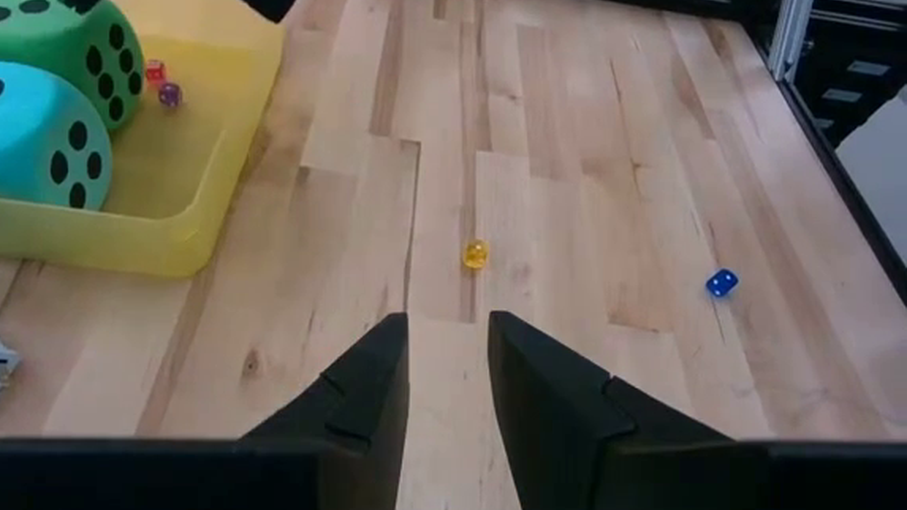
> If the image were mirrored left-to-right, which side would the small purple die seen at (x=170, y=94) be on relative to the teal die seen at (x=0, y=135), right or left?
Left
> Is less or more of the yellow tray seen at (x=181, y=148) found on the photo's left half than on its right half?
More
> Which side of the frame, left or right, is free of the small purple die seen at (x=170, y=94)?
Right
> Suppose someone pokes the yellow tray seen at (x=181, y=148) so it slides right in the picture; does it go toward the centre or away from the centre of the frame?
Toward the centre
